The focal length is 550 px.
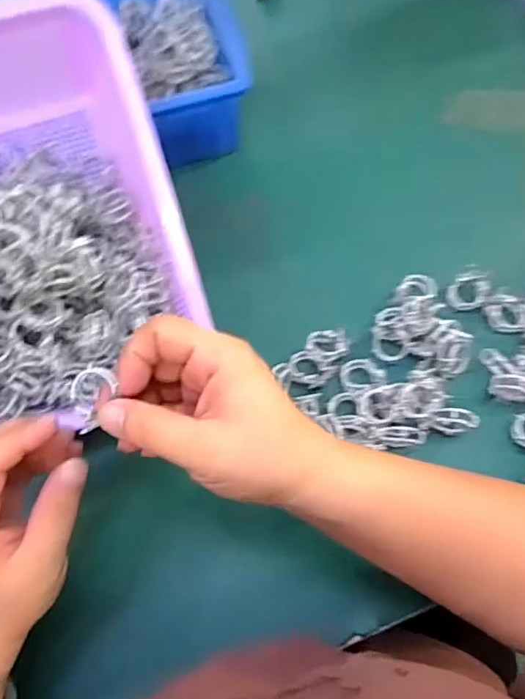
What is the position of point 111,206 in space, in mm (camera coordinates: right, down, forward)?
(-105, -96, 379)

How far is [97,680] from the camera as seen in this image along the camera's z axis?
30.6cm

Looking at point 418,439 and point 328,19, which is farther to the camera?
point 328,19

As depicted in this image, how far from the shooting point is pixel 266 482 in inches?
9.68

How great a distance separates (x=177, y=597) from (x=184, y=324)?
18.5 centimetres

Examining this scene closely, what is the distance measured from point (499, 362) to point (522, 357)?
0.026m

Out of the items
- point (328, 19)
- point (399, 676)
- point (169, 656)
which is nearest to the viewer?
point (399, 676)

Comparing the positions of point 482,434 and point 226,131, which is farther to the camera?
point 226,131

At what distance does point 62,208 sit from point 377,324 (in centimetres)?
23.2

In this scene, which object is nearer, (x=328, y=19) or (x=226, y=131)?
(x=226, y=131)

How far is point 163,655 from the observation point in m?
0.313

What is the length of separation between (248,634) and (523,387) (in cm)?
24.1

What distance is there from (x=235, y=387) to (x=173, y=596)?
168 millimetres

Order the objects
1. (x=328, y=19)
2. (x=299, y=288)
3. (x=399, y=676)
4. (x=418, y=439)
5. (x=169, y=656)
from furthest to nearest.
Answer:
(x=328, y=19), (x=299, y=288), (x=418, y=439), (x=169, y=656), (x=399, y=676)

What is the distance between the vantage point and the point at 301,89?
55.6cm

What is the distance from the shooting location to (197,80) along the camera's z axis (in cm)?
46.8

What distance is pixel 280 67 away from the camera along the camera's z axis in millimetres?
569

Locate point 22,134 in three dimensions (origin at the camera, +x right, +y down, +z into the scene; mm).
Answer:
(-184, -162, 421)

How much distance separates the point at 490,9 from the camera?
602mm

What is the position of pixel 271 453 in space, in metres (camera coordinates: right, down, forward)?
(0.004, 0.048, 0.246)

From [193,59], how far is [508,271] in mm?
306

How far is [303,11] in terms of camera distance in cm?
59.5

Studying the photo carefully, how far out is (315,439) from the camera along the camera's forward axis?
10.05 inches
